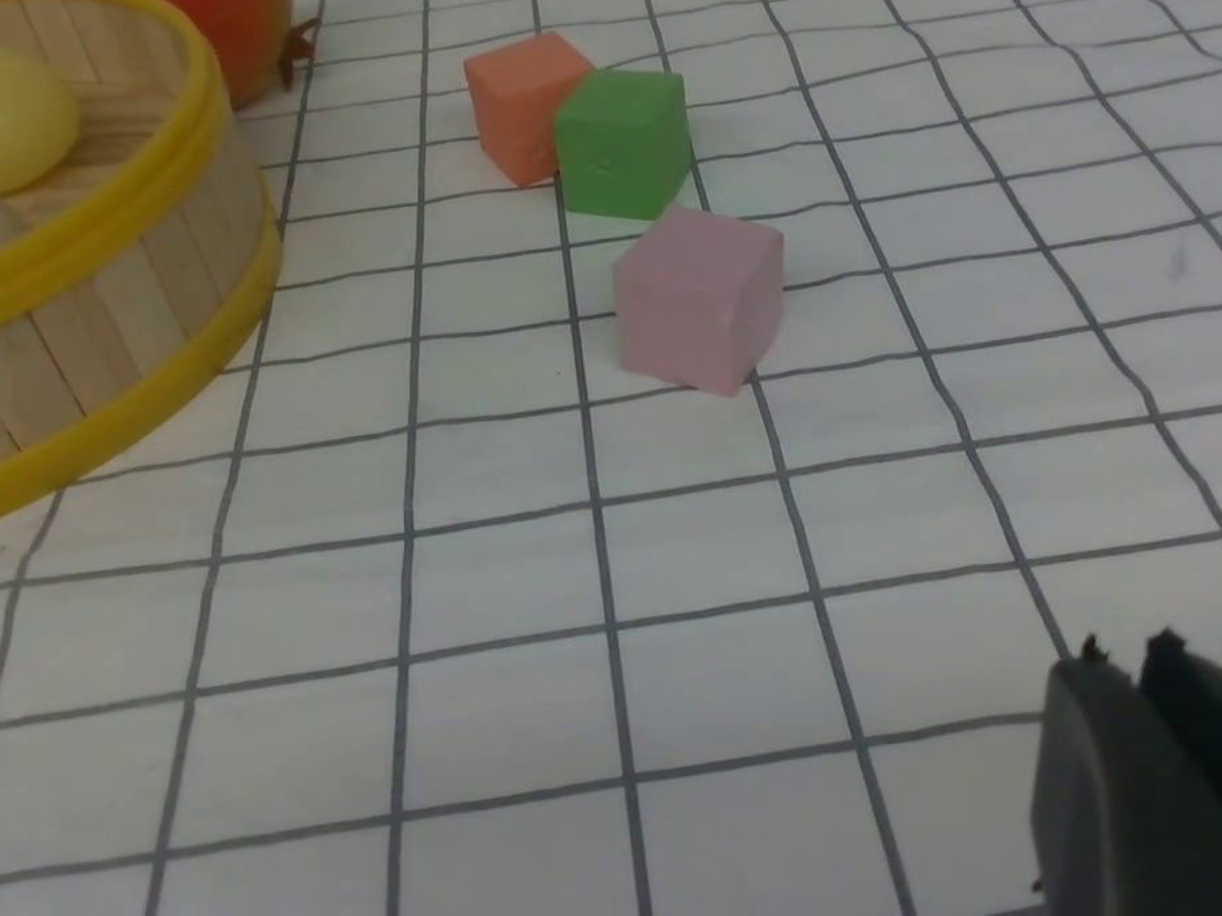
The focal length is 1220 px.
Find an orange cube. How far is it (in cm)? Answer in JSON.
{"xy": [519, 102], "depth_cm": 40.1}
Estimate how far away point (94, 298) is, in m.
0.305
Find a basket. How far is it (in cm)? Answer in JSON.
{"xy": [15, 392], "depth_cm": 30.1}
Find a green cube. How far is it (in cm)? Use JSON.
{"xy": [622, 144], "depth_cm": 38.1}
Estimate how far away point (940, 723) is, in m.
0.248
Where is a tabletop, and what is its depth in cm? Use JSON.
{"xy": [967, 351], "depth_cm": 32.9}
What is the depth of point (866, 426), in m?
0.313
